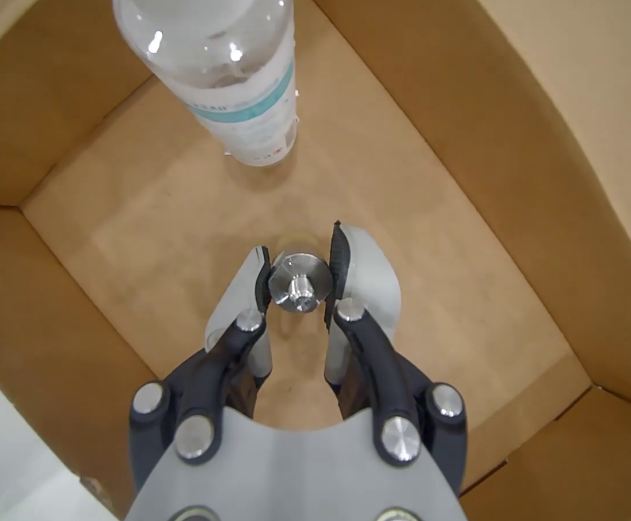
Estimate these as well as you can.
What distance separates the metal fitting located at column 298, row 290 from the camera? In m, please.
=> Roughly 0.103 meters from the viewpoint.
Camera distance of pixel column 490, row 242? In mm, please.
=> It's about 158 millimeters away.
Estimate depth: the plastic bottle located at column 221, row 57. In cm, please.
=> About 5.7 centimeters.
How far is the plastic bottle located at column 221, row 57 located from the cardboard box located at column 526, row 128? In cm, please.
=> Just about 10.7 centimeters.
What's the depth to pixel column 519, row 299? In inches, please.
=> Roughly 6.4 inches from the viewpoint.
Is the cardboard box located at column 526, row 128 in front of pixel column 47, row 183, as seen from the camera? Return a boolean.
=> True
